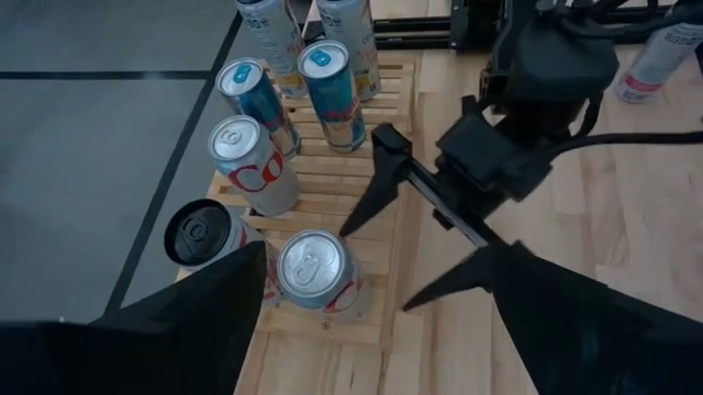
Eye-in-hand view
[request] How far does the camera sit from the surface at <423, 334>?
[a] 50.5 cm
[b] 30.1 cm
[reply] a
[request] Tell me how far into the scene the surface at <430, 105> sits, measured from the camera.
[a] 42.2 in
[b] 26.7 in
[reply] b
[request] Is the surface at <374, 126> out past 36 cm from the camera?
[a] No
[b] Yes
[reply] b
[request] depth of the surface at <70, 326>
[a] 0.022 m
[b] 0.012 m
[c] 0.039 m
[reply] c
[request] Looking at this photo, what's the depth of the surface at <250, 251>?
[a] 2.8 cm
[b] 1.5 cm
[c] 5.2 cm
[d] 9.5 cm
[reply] d
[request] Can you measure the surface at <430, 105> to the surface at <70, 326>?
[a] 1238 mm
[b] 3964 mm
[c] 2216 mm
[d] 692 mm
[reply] d
